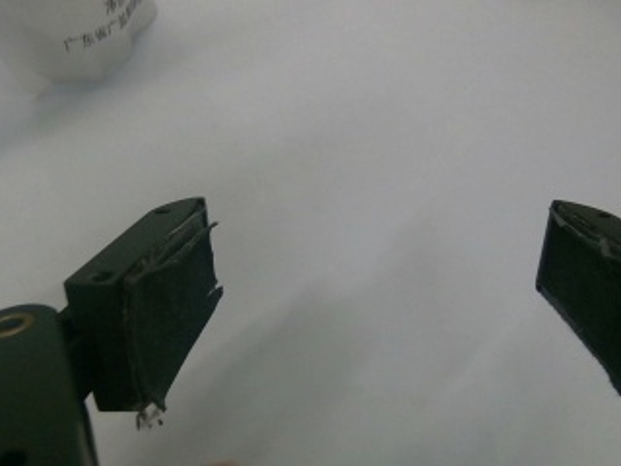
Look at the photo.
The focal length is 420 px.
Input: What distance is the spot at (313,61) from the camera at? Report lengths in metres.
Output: around 0.207 m
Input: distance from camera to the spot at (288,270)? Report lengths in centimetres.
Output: around 14.7 cm
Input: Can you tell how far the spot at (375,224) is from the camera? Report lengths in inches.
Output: around 6.3 in
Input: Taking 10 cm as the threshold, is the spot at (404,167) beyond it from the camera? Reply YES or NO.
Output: YES
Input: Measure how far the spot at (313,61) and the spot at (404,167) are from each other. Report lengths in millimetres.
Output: around 75 mm
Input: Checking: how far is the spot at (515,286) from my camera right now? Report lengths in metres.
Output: around 0.149 m
